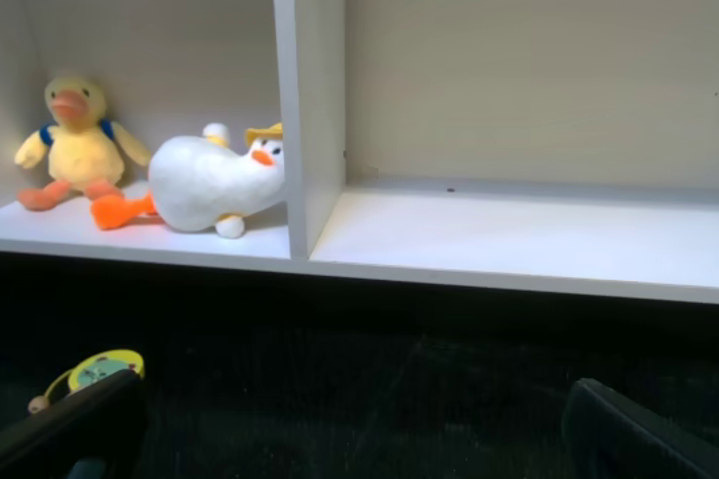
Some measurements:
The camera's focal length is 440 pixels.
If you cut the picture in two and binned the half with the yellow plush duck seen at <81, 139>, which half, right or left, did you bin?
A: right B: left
B
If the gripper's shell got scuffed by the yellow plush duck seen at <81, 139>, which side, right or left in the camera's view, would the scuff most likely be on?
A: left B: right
A
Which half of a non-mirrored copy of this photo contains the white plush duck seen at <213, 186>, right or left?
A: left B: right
A
